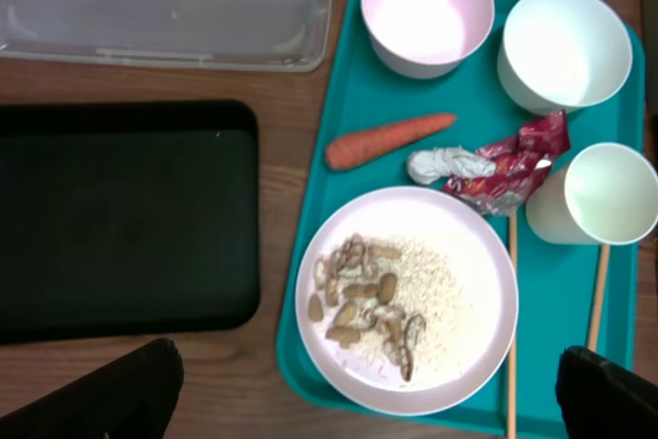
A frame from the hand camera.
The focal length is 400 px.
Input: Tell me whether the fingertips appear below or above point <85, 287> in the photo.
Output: Below
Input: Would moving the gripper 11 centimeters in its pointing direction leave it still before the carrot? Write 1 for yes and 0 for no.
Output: 1
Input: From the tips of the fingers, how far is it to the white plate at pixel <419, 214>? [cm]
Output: Approx. 26.0 centimeters
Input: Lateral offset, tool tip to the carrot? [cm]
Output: 0.9 centimeters to the left
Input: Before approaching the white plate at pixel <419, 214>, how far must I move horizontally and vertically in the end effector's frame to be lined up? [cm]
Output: 4.4 centimeters to the right, 7.6 centimeters down
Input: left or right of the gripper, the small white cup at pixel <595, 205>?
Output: Right
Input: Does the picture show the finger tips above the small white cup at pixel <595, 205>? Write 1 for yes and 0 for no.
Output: 0
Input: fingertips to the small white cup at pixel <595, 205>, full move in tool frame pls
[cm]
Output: 19.5 centimeters to the right, 6.6 centimeters down, 24.2 centimeters forward
